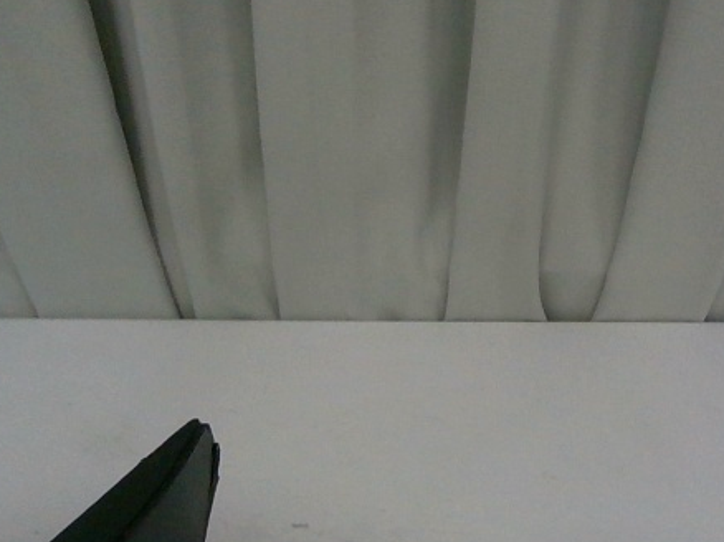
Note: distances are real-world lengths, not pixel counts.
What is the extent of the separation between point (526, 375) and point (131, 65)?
370 mm

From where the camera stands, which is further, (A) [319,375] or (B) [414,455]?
(A) [319,375]

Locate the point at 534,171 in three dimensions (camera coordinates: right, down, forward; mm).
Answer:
(122, -71, 460)

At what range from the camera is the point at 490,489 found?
41.7 cm

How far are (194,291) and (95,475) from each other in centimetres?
18.1

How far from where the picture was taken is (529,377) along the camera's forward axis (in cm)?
50.9

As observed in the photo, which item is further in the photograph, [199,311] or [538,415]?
[199,311]

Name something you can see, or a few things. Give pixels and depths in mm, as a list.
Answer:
- tabletop (295,526): 400 mm

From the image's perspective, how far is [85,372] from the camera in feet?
1.78

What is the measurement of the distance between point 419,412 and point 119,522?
0.42 meters

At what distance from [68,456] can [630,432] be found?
1.290ft

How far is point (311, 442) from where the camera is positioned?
46.3cm

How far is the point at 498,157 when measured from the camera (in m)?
0.46

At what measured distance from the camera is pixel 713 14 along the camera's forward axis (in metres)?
0.39

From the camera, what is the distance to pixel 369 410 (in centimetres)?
48.7

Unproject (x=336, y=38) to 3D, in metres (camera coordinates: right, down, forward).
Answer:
(-0.016, -0.150, 0.426)

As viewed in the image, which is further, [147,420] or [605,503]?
[147,420]

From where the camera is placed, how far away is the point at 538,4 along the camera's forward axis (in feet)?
1.28
